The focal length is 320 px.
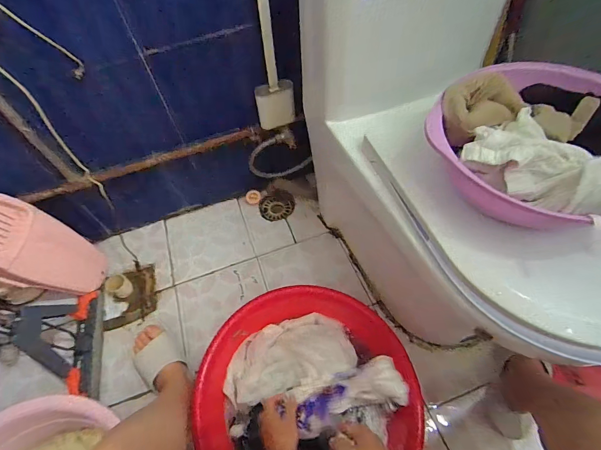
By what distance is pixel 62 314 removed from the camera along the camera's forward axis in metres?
0.79

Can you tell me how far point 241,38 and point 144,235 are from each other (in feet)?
2.12

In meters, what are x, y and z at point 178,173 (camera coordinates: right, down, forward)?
(-0.372, -0.156, 0.945)

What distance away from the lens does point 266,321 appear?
2.462 feet

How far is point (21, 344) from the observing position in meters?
0.63

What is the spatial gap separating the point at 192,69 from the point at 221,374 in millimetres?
674

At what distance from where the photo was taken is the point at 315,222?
98.1 centimetres

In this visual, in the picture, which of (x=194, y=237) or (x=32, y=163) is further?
(x=194, y=237)

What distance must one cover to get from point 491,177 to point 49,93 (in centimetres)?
79.5

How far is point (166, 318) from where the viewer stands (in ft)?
2.78

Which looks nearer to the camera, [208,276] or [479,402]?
[479,402]

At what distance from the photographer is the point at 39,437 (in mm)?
628

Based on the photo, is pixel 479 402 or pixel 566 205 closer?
pixel 566 205

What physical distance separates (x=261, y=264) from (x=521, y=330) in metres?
0.64

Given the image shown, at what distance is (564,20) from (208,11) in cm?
71.5

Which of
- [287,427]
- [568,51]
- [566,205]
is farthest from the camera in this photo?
[568,51]

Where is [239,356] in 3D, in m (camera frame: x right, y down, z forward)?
(-0.137, 0.289, 0.718)

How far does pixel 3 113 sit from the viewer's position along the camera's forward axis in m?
0.60

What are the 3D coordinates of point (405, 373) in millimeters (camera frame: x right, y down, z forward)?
(200, 287, 653)

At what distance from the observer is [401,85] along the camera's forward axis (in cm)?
67.6

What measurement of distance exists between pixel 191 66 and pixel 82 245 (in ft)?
1.84

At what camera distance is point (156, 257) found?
95.6 centimetres

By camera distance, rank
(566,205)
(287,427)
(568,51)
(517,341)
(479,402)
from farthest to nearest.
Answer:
(479,402) > (568,51) > (287,427) > (517,341) > (566,205)
